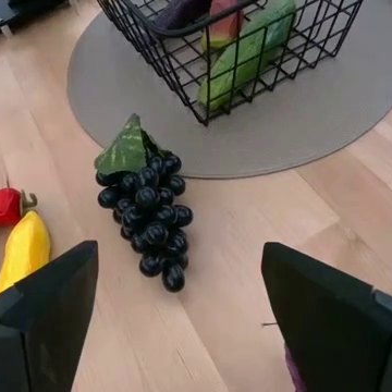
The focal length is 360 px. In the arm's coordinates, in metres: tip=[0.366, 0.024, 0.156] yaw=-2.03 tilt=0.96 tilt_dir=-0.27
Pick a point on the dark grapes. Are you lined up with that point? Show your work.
Dark grapes: at (148, 210)
Spot straight below the gripper: (224, 347)
Gap right in the picture ≈ -0.041 m
Gap up in the picture ≈ 0.085 m
Picture right, in the arm's axes = (cos(yaw), sin(yaw)) = (cos(-2.03), sin(-2.03)) = (-0.443, -0.896)
Picture up, in the arm's axes = (-sin(yaw), cos(yaw)) = (0.896, -0.443)
Move = gap right × picture right + gap up × picture up = -0.041 × (-0.443, -0.896) + 0.085 × (0.896, -0.443) = (0.094, -0.001) m
New position = tip + move = (0.366, 0.024) + (0.094, -0.001) = (0.460, 0.023) m
Distance to move = √(0.094² + (-0.001)²) = 0.094 m
Lined up (within 0.02 m)? 0.094 ≥ 0.02, so no
